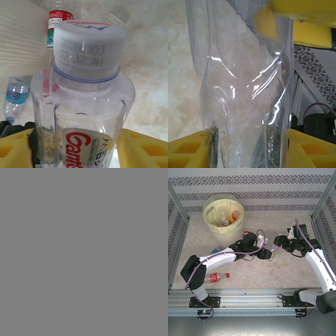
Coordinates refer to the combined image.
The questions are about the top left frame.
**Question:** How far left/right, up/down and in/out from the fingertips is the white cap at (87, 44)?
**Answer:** right: 5 mm, up: 59 mm, forward: 0 mm

